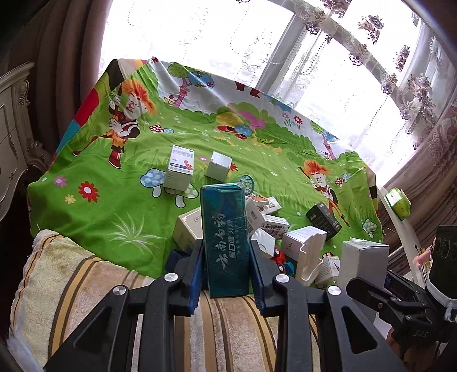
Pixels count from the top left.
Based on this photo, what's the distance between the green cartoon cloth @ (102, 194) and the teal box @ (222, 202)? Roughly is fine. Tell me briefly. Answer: Close to 20 cm.
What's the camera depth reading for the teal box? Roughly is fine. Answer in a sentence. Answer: I'd estimate 10 cm.
